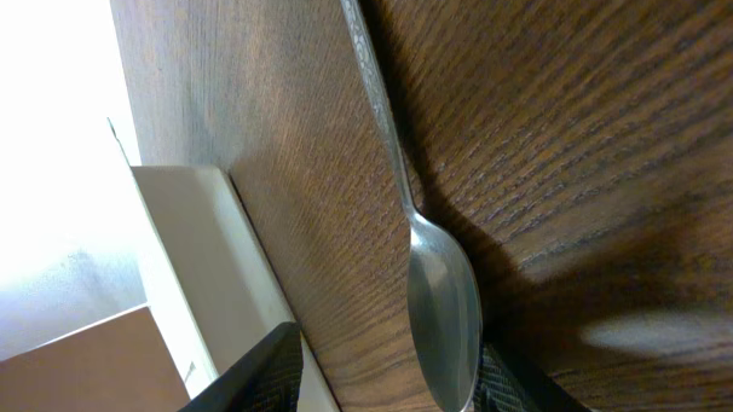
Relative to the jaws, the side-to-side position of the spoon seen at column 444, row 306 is 1.5 cm to the right.
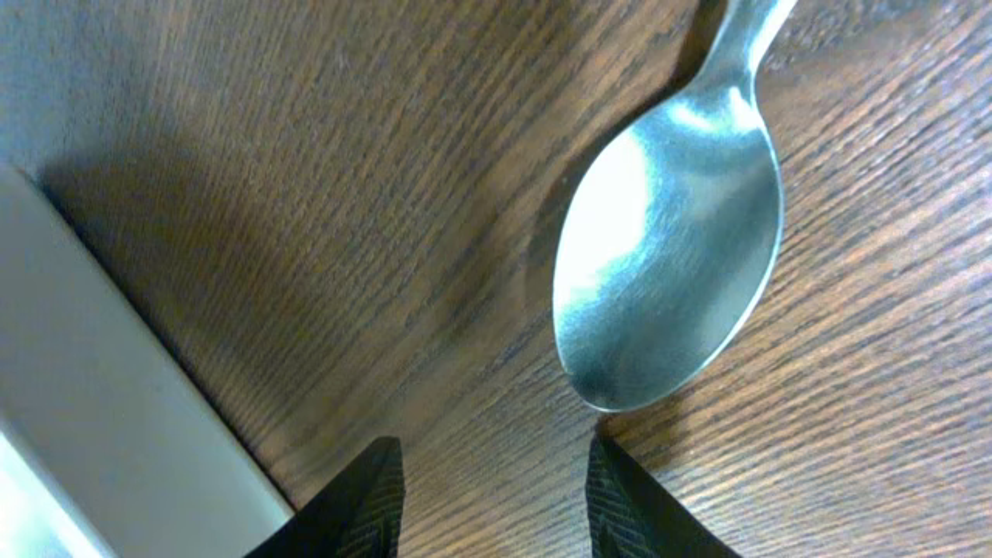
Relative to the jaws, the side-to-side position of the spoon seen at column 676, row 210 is 2.6 cm to the right.
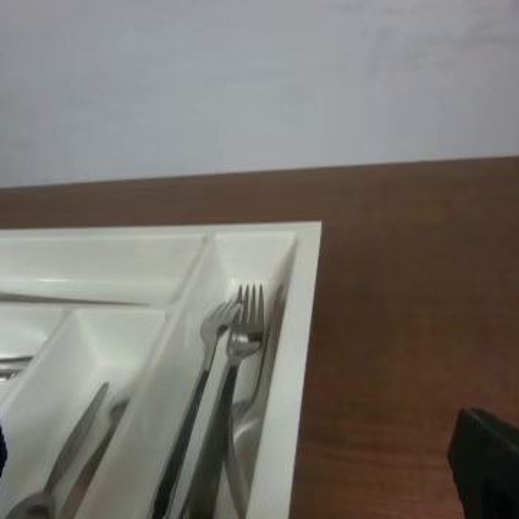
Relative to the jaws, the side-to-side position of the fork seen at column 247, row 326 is 1.7 cm to the right.
